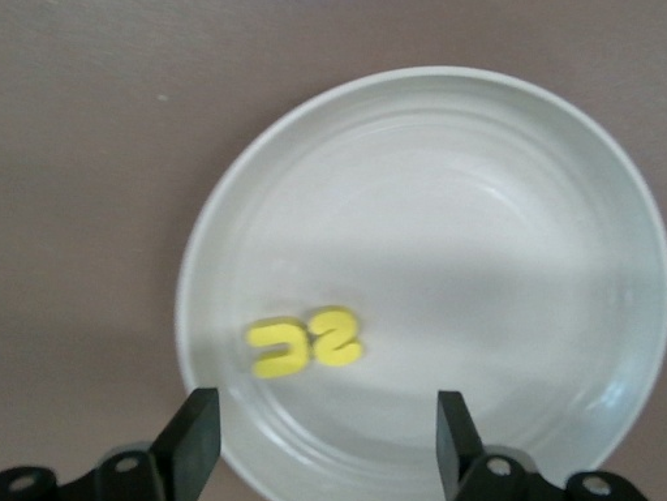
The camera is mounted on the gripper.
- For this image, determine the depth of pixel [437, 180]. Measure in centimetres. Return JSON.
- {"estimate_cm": 20.8}
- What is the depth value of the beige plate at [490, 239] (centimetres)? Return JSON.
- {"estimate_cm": 21.5}
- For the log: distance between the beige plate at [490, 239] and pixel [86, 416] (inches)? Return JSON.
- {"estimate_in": 7.6}
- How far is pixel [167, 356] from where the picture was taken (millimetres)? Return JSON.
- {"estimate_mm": 226}
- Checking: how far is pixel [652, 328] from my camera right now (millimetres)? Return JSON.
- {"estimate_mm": 205}
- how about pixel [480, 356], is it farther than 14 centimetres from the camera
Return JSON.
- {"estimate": true}
